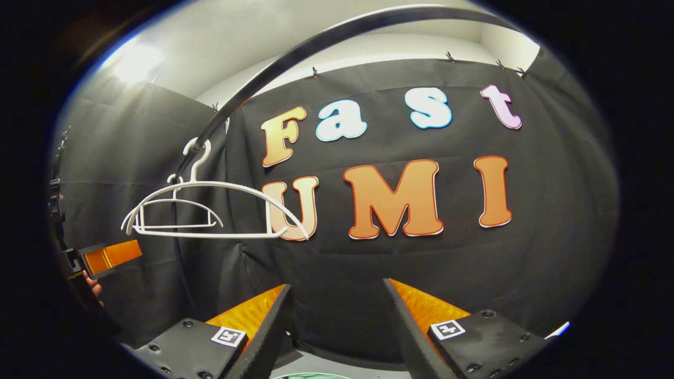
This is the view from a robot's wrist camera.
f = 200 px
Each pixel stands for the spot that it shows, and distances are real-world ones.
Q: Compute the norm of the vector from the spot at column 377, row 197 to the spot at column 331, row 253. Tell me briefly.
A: Approximately 33.0 cm.
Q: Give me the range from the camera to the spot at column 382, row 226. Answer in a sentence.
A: The camera is 70.9 cm from the spot at column 382, row 226.
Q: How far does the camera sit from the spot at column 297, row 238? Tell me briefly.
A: Roughly 84.5 cm from the viewpoint.
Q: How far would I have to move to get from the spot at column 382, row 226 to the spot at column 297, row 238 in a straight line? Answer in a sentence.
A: It comes to 39.2 cm.
